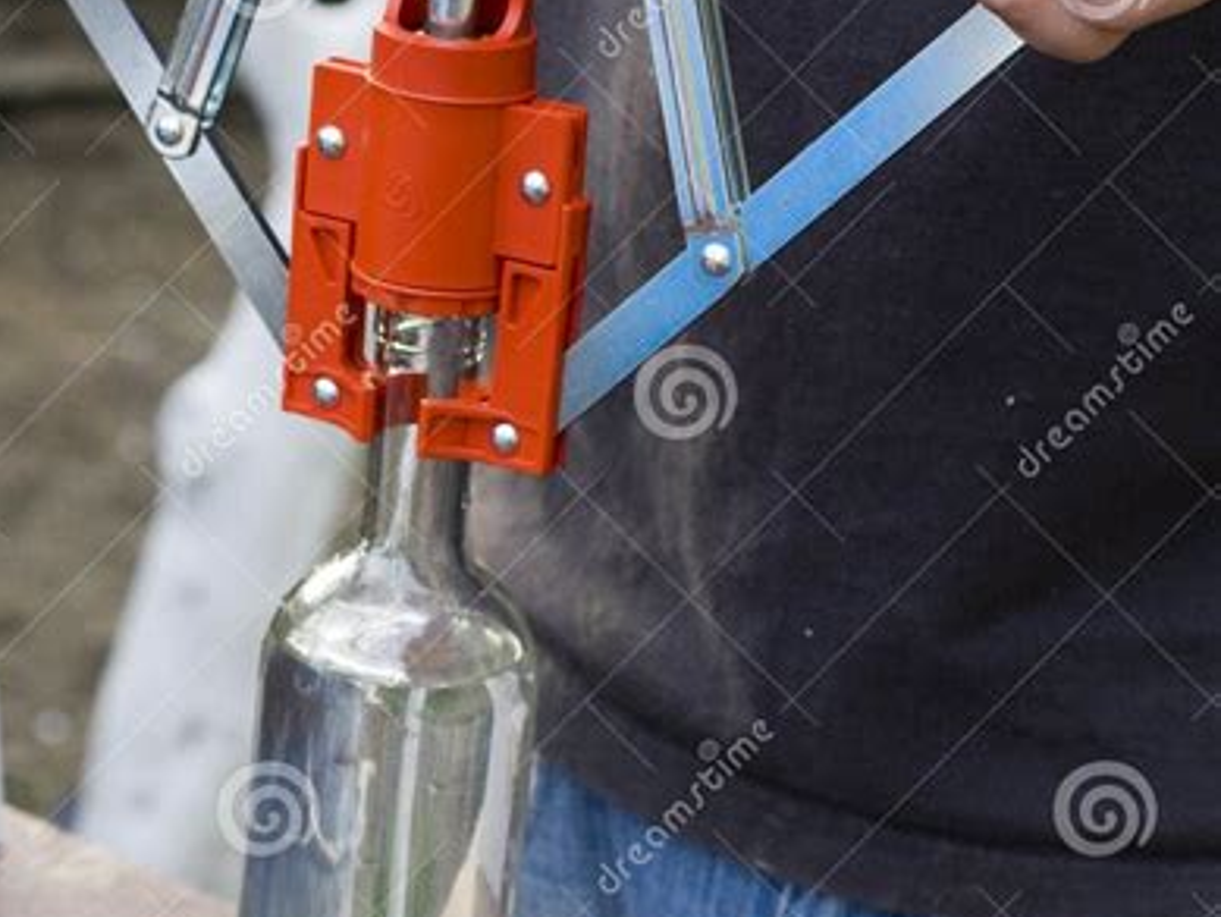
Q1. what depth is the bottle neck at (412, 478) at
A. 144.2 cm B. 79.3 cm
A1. A.

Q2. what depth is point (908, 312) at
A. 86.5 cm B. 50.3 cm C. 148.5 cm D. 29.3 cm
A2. C.

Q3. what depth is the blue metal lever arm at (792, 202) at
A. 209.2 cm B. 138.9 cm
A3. B.

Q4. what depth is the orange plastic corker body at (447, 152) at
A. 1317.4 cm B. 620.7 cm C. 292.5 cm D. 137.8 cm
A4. D.

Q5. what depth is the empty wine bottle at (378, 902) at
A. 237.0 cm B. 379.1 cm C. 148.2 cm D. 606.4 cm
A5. C.

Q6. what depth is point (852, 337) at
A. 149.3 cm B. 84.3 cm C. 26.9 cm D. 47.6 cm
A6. A.

